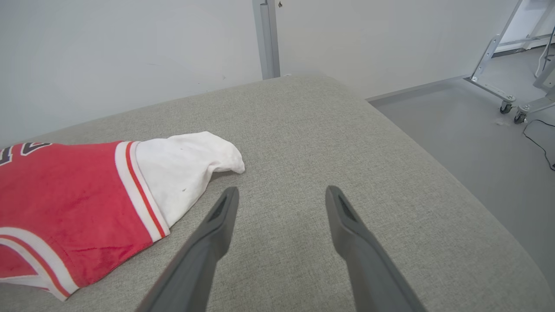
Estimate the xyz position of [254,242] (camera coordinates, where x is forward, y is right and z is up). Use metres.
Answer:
(0.196, -0.020, -0.080)

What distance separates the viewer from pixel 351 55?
701 mm

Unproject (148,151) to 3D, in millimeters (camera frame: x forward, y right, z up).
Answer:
(221, -133, 4)

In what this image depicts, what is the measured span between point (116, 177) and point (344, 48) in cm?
70.0

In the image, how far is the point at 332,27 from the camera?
24.19 inches

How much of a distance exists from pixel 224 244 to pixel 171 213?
14.7 cm

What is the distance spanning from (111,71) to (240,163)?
41.4 cm

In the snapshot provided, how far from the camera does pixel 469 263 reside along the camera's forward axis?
178mm

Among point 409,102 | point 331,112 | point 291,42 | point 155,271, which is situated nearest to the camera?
point 155,271

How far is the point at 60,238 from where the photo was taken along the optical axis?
166 mm

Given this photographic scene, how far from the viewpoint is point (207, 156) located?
231mm

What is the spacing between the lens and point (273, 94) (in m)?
0.382

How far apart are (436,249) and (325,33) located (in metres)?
0.616

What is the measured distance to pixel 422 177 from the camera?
244 millimetres

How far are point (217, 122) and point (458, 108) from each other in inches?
44.79

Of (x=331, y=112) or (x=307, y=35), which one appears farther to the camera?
(x=307, y=35)

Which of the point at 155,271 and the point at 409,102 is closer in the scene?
the point at 155,271

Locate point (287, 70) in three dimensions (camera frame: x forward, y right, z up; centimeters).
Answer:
(64.5, 3.5, 25.4)

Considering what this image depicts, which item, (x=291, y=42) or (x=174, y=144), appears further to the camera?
(x=291, y=42)

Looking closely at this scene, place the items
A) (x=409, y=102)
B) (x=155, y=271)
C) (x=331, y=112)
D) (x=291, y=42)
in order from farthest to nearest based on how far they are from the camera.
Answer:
(x=409, y=102), (x=291, y=42), (x=331, y=112), (x=155, y=271)

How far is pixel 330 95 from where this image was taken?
37.6 centimetres

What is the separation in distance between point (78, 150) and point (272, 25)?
1.659 feet

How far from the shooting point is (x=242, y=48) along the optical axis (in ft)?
1.688
